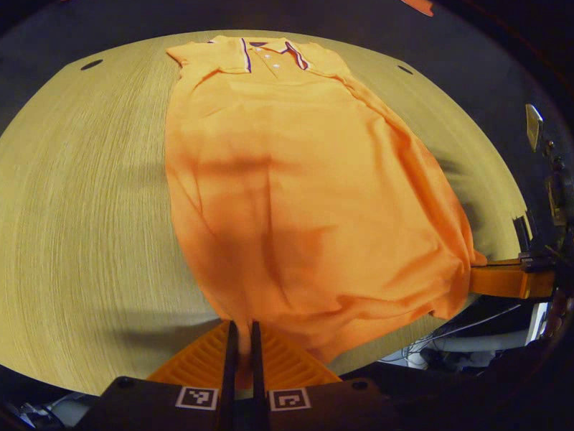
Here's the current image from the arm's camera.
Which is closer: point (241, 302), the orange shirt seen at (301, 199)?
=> Point (241, 302) is nearer.
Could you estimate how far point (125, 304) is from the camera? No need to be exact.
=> It's 12 centimeters away.
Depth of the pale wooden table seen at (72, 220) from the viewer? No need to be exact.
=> That's 13 centimeters.
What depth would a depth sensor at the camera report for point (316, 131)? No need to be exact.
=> That's 22 centimeters.
